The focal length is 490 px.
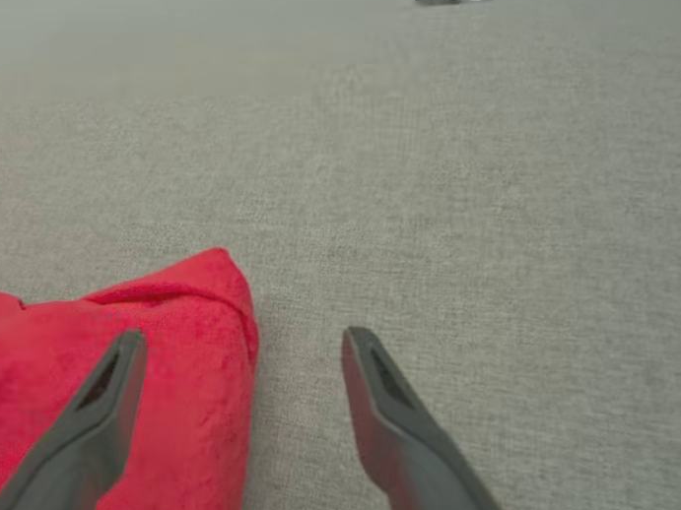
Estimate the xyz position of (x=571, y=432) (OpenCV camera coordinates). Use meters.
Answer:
(0.066, 0.052, 0.151)

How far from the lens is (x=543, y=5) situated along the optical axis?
1.074 ft

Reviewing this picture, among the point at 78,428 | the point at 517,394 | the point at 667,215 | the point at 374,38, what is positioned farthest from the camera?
the point at 374,38

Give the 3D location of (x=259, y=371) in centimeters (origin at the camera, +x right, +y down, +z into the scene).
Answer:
(-2.9, 4.2, 17.0)

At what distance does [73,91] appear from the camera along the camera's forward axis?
1.144 feet

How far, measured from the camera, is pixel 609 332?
16.9 cm

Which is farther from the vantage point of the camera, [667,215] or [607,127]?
[607,127]

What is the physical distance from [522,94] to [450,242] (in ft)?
0.334

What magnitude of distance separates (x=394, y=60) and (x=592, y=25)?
10.4cm

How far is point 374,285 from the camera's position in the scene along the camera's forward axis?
0.614ft

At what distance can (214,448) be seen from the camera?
128 millimetres

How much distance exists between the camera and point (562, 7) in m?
0.323

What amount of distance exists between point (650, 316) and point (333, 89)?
0.614 feet

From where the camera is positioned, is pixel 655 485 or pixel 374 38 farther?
pixel 374 38

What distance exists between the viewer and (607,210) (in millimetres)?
201

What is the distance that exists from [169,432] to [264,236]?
0.334ft

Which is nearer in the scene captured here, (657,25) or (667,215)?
(667,215)

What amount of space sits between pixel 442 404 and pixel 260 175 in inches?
5.38

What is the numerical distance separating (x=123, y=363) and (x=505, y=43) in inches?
10.98

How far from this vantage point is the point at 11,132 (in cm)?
32.0

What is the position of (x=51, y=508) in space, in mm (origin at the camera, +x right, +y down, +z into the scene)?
(-39, 35, 57)

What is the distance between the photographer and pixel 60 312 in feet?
0.510

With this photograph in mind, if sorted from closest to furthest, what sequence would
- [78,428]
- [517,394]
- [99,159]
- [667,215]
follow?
[78,428] → [517,394] → [667,215] → [99,159]
